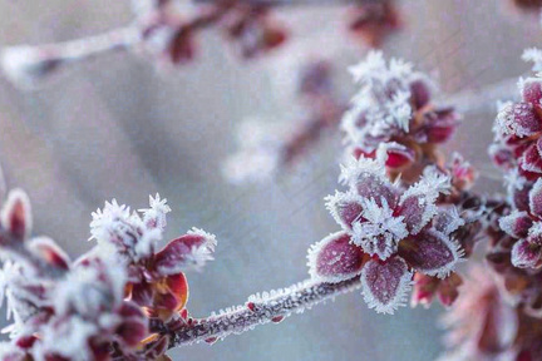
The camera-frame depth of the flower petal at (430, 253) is eight inches.
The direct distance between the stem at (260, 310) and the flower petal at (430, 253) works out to one inch.
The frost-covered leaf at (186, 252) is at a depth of seven inches.
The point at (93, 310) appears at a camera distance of seven inches.
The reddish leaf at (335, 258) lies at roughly eight inches from the camera.
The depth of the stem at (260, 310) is eight inches.
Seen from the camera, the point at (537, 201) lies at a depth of eight inches.
